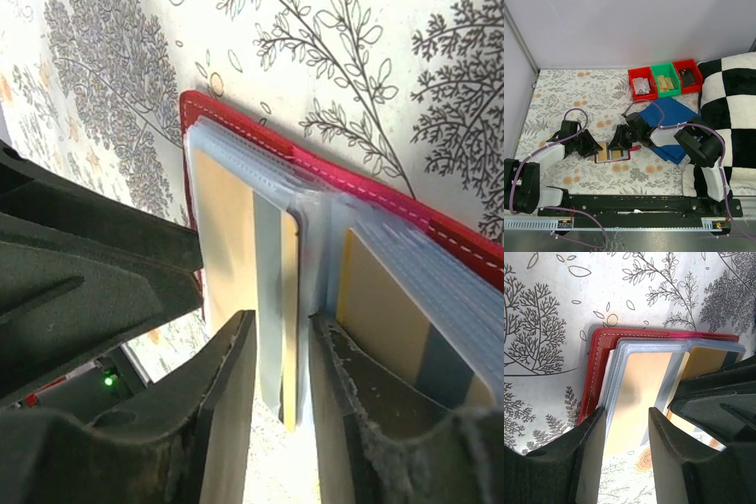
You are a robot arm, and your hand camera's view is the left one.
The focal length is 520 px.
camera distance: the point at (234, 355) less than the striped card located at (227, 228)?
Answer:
yep
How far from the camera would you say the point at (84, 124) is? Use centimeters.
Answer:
The camera is 29.6 cm from the point at (84, 124).
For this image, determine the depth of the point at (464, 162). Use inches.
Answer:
It's 3.8 in away.
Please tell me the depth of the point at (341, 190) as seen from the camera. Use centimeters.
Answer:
I'd estimate 12.8 cm.
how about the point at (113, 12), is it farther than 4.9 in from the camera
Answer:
yep
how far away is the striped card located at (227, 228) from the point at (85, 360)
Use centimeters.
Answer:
5.9 cm
